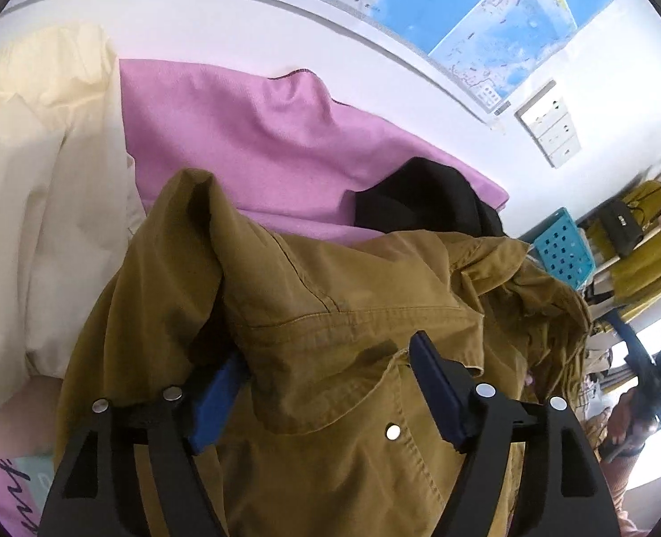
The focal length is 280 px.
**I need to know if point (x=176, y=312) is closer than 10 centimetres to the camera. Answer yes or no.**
yes

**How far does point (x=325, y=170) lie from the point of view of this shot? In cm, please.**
27.1

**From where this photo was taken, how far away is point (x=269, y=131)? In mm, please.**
209

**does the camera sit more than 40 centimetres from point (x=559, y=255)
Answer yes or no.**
yes

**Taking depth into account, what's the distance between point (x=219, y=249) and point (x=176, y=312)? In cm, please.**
2.5

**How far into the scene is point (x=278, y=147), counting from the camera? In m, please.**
0.226

